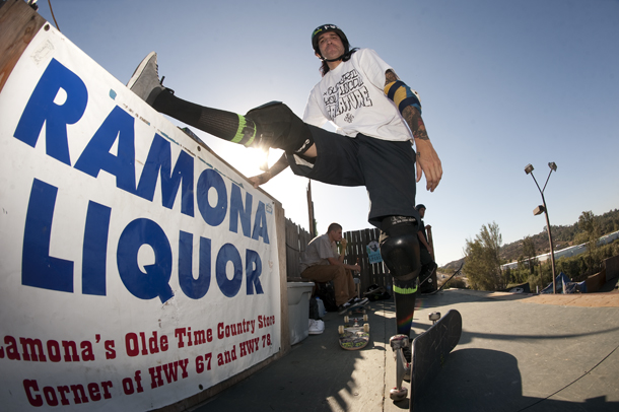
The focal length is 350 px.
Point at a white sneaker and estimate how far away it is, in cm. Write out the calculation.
Pixel: (146, 79)
Endpoints: (144, 100), (150, 52)
Size in pixels = √((150 − 144)² + (100 − 52)²) = 48 px
Actual size ≈ 21.0 cm
Depth = focal length × actual size ÷ size in pixels = 350 × 21.0 ÷ 48 = 153.1 cm
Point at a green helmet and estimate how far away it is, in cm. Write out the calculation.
Pixel: (327, 29)
Endpoints: (312, 35), (347, 39)
Size in pixels = √((347 − 312)² + (39 − 35)²) = 35 px
Actual size ≈ 22.1 cm
Depth = focal length × actual size ÷ size in pixels = 350 × 22.1 ÷ 35 = 221.0 cm
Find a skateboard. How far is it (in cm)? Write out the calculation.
Pixel: (424, 354)
Endpoints: (391, 398), (457, 311)
Size in pixels = √((457 − 391)² + (398 − 311)²) = 109 px
Actual size ≈ 44.8 cm
Depth = focal length × actual size ÷ size in pixels = 350 × 44.8 ÷ 109 = 143.9 cm
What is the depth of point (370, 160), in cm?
182.7
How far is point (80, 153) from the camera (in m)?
1.12
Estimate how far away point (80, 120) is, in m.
1.14
